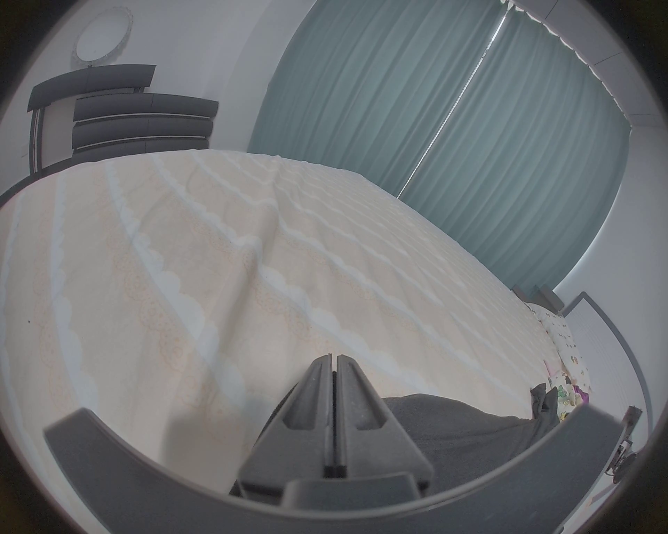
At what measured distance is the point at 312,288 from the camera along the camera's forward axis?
0.155 m

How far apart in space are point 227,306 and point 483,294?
1.914 feet

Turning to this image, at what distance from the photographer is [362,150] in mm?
1259

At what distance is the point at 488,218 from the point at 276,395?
1629 mm

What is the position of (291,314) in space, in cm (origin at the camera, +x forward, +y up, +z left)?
(12.6, -3.4, 3.0)

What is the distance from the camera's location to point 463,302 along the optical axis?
0.295m

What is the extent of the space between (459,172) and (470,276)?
1.023 meters

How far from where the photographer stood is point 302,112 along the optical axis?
1.269 meters

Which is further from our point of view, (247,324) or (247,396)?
(247,324)

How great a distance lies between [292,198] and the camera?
28.2 cm

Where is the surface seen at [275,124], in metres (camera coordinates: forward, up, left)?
(1.413, 1.368, 0.552)

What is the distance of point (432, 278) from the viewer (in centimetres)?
30.0

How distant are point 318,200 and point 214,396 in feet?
1.086

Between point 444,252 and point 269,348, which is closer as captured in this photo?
point 269,348

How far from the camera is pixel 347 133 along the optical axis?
123.6cm

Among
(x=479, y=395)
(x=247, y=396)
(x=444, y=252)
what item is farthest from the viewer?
(x=444, y=252)

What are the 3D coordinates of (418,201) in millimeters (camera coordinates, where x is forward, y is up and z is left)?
(1261, 501, -656)

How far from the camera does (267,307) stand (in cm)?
12.1

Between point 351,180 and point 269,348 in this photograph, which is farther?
point 351,180

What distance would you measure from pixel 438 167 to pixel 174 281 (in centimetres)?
151.3

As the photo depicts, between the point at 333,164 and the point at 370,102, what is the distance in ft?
1.909

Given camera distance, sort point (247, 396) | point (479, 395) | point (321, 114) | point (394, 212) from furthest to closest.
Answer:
point (321, 114)
point (394, 212)
point (479, 395)
point (247, 396)

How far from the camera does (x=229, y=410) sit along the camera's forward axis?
0.216 ft
